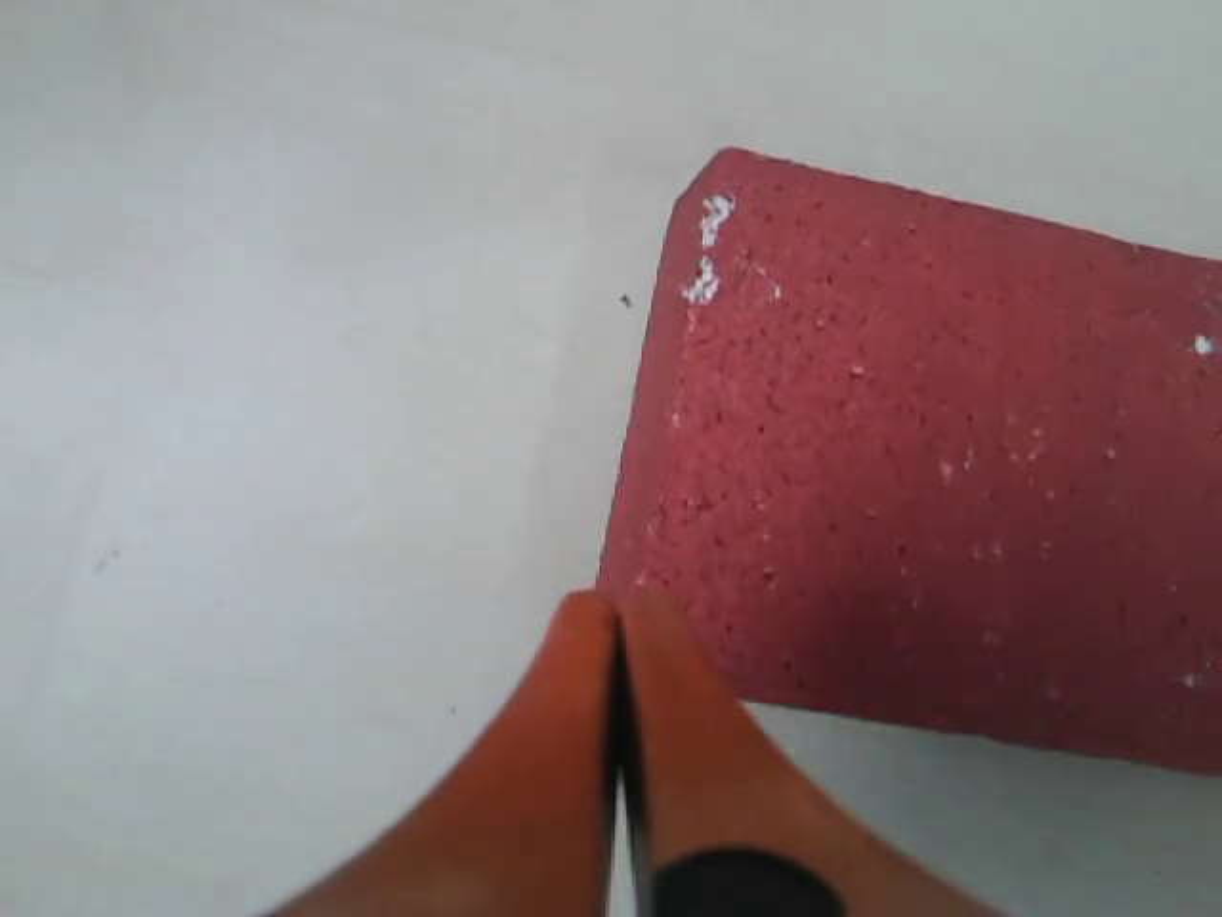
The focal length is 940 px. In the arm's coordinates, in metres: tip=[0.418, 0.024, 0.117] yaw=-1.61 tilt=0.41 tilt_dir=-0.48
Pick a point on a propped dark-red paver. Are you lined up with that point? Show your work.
Propped dark-red paver: pixel (919, 488)
Where the gripper would land: (526, 541)
Gap right in the image: about 0.081 m
Gap up in the image: about 0.016 m
Image right, in the arm's axes = (cos(yaw), sin(yaw)) = (cos(-1.61), sin(-1.61)) = (-0.039, -0.999)
Image up, in the arm's axes = (-sin(yaw), cos(yaw)) = (0.999, -0.039)
Move = gap right * image right + gap up * image up = 0.081 * (-0.039, -0.999) + 0.016 * (0.999, -0.039) = (0.013, -0.082) m
New position = tip + move = (0.418, 0.024) + (0.013, -0.082) = (0.431, -0.058) m
Length of the move = sqrt(0.013^2 + (-0.082)^2) = 0.083 m
Lined up (within 0.02 m)? 0.083 >= 0.02, so no
